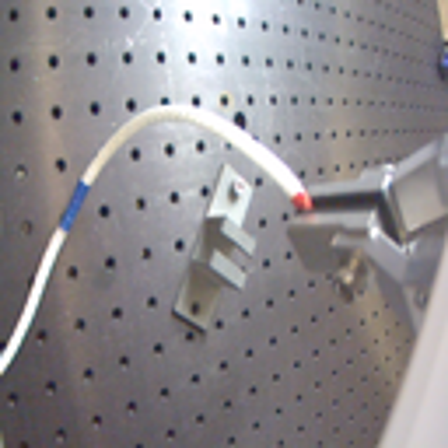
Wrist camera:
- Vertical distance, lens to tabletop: 22.5 centimeters.
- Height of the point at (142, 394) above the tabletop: 0.0 centimeters.
